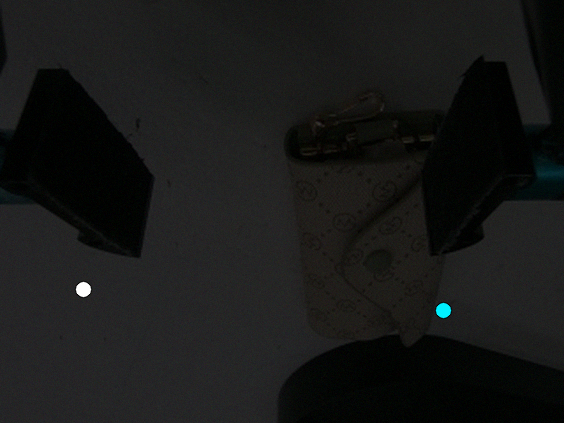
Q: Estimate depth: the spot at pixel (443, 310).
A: 21.0 centimetres.
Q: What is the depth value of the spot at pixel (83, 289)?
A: I'd say 19.6 centimetres.
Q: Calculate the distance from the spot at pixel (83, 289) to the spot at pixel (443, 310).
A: Best guess: 18.9 centimetres.
